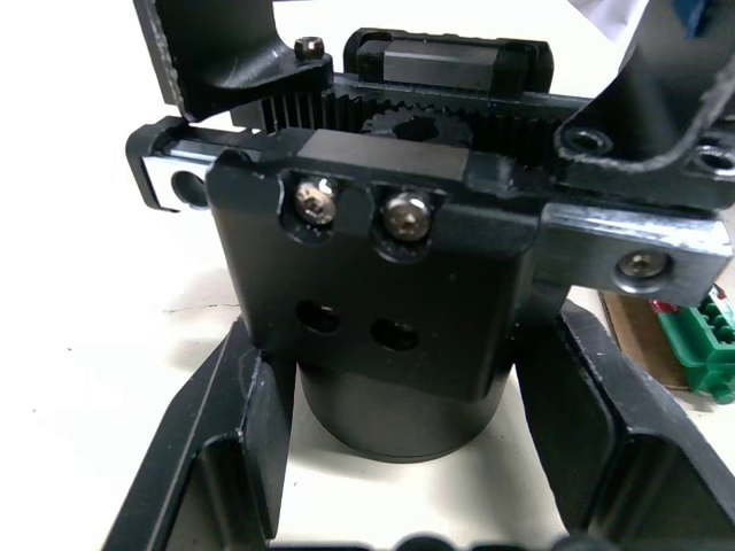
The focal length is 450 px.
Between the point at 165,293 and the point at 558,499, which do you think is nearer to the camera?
the point at 558,499

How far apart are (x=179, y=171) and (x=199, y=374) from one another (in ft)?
0.096

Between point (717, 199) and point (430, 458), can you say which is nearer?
point (717, 199)

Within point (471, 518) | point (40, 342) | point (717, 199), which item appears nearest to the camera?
point (717, 199)

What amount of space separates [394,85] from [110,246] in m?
0.109

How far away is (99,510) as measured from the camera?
83 millimetres

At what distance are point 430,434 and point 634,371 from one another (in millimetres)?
34

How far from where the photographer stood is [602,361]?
6.3 cm

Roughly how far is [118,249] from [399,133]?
0.108 meters

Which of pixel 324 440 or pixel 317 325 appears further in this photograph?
pixel 324 440

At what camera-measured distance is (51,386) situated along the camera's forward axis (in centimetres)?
10.3

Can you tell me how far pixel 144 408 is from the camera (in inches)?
3.87

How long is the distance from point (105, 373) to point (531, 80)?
108 mm

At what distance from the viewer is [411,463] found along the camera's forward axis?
0.298 ft

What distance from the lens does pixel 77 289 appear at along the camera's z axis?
12.5cm

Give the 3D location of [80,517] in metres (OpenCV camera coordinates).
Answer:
(-0.052, 0.045, 0.082)

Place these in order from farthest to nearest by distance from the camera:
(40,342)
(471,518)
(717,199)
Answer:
(40,342) → (471,518) → (717,199)

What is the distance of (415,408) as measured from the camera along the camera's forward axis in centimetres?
7.4

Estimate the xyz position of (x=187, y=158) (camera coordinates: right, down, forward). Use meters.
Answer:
(-0.024, -0.015, 0.060)

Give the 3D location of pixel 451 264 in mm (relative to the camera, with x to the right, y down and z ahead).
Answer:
(10, -1, 49)

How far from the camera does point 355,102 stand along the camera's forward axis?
0.070 m

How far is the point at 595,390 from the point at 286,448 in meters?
0.049

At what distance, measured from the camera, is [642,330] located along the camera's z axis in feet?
0.364
